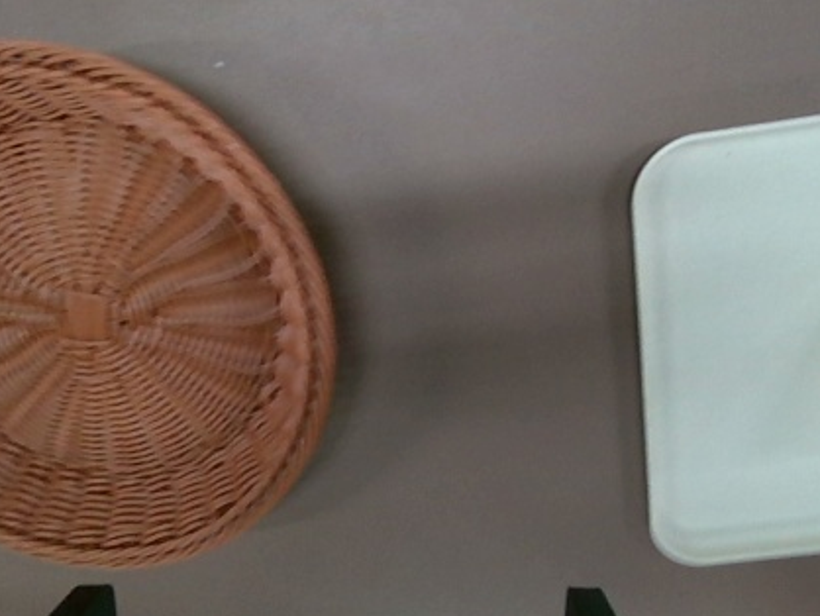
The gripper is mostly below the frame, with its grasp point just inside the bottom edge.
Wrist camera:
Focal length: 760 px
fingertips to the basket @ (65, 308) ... 183 millimeters left, then 31 millimeters up, then 288 millimeters forward
